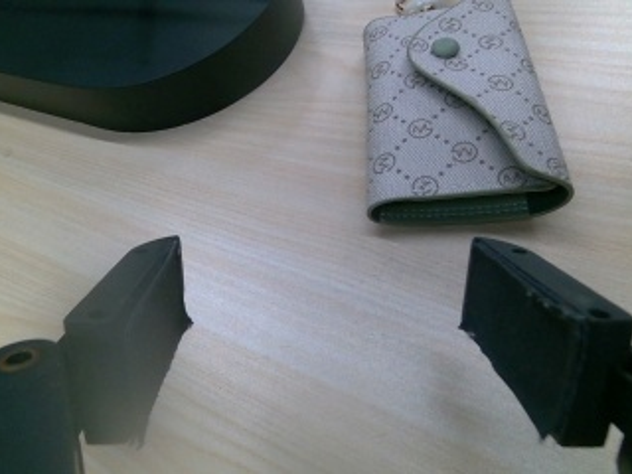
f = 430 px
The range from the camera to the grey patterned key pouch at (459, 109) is 6.1 inches.
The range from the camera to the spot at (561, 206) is 5.7 inches.
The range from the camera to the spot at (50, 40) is 10.9 inches.
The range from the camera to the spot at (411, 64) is 6.5 inches.
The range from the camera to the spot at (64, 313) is 6.5 inches.
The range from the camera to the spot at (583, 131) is 6.8 inches.
